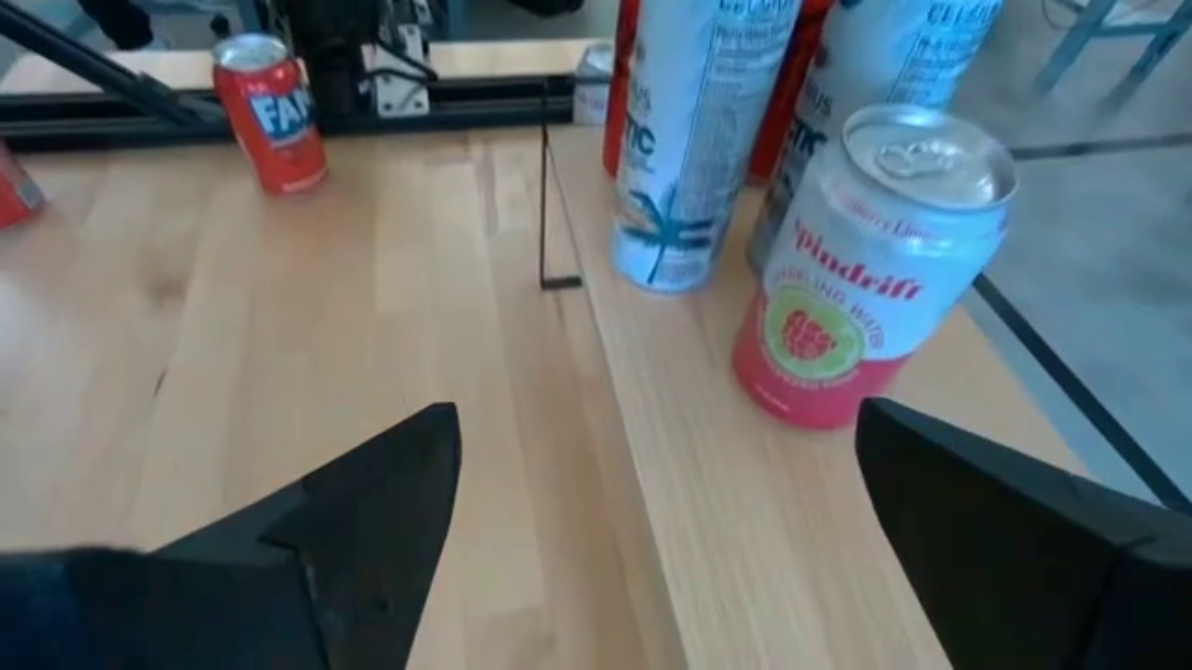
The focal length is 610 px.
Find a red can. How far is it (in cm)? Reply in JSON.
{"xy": [263, 92], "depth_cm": 46.7}
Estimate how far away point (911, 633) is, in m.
0.21
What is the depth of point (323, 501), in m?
0.07
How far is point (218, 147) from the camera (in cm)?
57.9
